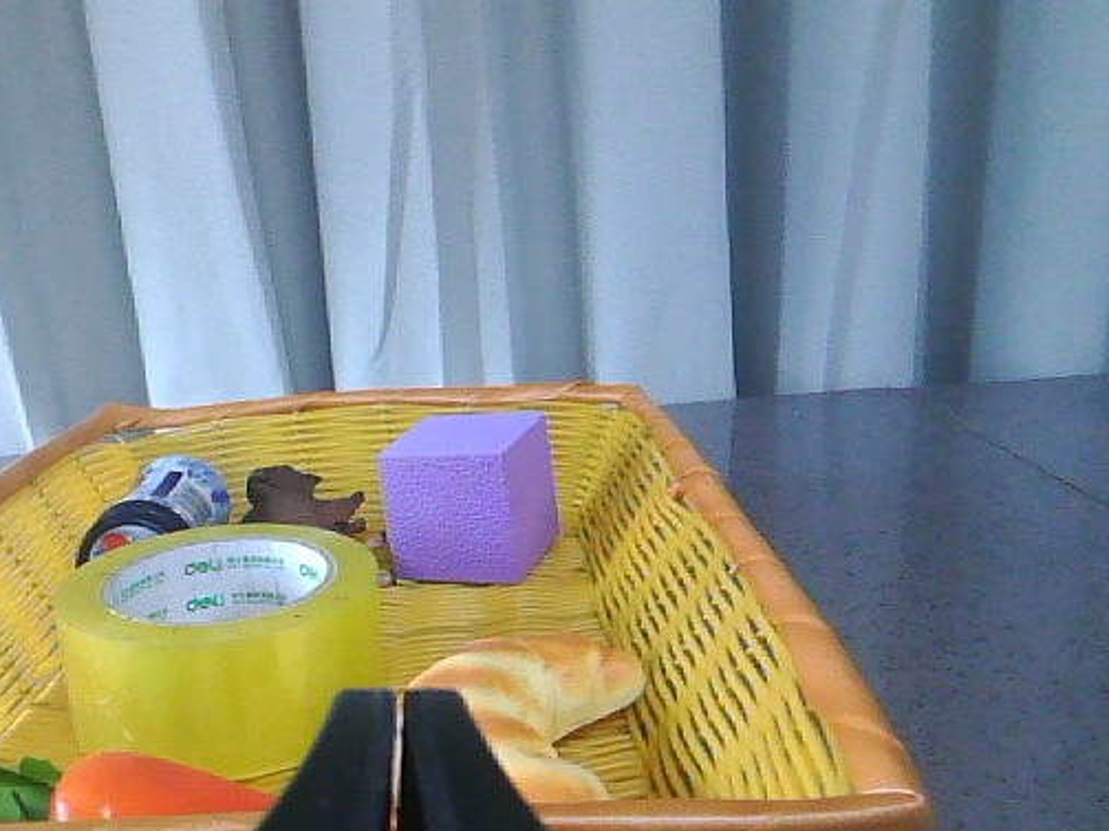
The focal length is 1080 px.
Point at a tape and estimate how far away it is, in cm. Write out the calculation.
Location: (214, 640)
Endpoints: (61, 662), (380, 642)
Span in pixels = √((380 − 61)² + (662 − 642)²) = 320 px
Actual span ≈ 10.4 cm
Distance from the camera = focal length × actual span ÷ span in pixels = 1080 × 10.4 ÷ 320 = 35.1 cm
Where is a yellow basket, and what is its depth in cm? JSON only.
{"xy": [759, 754], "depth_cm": 26.2}
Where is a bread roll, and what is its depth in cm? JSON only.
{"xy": [532, 688], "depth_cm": 32.1}
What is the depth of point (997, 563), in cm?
46.8
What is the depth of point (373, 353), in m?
0.757
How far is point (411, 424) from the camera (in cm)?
56.5
